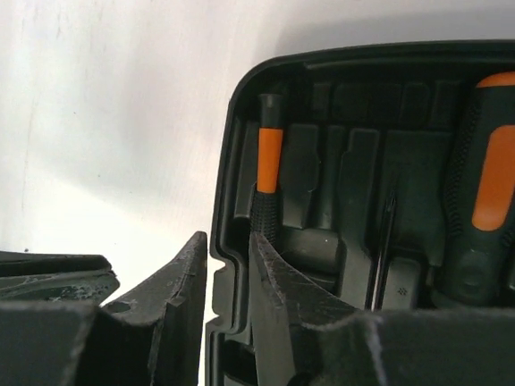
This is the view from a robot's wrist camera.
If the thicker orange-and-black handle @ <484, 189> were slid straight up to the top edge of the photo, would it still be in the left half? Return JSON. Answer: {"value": "no"}
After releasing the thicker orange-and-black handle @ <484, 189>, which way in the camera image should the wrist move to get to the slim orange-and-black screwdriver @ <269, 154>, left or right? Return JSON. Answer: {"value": "left"}
